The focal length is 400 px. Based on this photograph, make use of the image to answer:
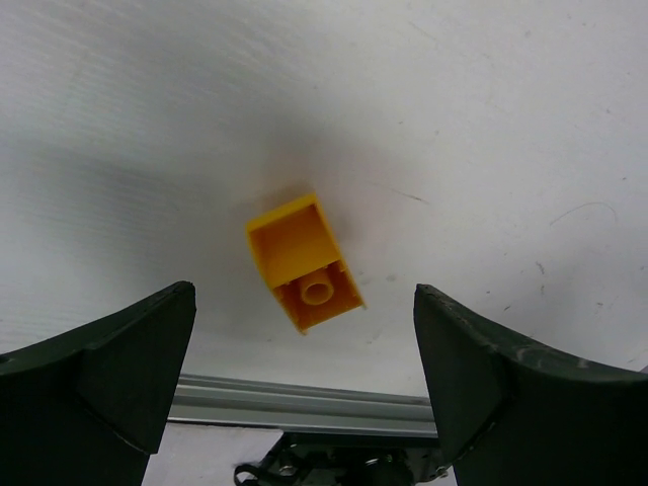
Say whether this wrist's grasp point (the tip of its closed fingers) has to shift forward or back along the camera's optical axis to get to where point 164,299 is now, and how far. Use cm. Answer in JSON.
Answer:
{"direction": "back", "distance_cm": 2.6}

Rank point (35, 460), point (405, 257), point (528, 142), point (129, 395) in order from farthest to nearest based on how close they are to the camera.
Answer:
point (405, 257) > point (528, 142) > point (129, 395) > point (35, 460)

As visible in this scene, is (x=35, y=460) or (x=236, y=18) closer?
(x=35, y=460)

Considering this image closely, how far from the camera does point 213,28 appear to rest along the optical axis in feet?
0.44

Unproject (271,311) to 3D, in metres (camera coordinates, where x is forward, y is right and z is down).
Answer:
(0.225, -0.025, 0.036)

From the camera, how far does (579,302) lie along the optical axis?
0.945ft

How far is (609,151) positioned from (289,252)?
0.18 meters

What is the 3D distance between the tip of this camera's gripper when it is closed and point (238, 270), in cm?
6.3

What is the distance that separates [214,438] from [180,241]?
17.6 cm

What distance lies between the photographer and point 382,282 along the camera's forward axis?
0.23 m

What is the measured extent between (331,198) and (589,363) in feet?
0.42

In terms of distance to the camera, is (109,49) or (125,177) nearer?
(109,49)

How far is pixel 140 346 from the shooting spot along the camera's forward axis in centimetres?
10.5

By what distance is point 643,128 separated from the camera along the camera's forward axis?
0.20 meters

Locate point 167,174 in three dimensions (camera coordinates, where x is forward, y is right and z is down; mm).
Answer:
(163, -61, -30)

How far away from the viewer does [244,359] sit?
0.25 metres

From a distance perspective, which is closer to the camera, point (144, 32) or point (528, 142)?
point (144, 32)

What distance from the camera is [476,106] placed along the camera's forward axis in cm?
17.4

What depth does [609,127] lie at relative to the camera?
0.643 ft

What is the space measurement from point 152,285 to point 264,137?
3.69 inches

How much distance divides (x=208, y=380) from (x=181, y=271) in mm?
92

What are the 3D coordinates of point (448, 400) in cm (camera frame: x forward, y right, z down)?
(10.9, 3.6, 4.2)

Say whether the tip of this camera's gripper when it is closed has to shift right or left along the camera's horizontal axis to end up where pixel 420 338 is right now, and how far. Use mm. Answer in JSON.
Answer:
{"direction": "right", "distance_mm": 42}

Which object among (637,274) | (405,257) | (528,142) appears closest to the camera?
(528,142)

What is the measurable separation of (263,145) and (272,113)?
14mm

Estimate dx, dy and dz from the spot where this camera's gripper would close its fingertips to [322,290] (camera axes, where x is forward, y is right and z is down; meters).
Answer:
(0.020, 0.008, 0.002)

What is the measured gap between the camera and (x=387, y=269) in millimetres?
225
